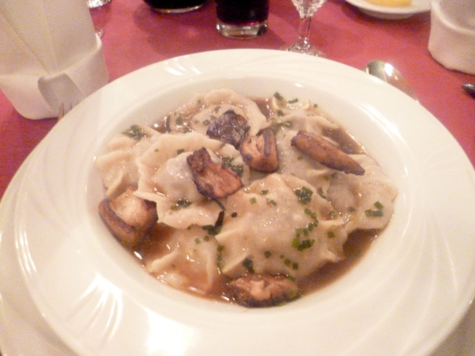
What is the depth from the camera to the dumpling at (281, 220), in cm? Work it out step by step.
Edge pixels: (215, 235), (347, 235)
Real size across the line of sight ≈ 7.8 cm
Size in pixels = 347 − 215 = 132 px
Focal length ≈ 330 px
Depth = focal length × real size / size in pixels = 330 × 7.8 / 132 = 19.5 cm
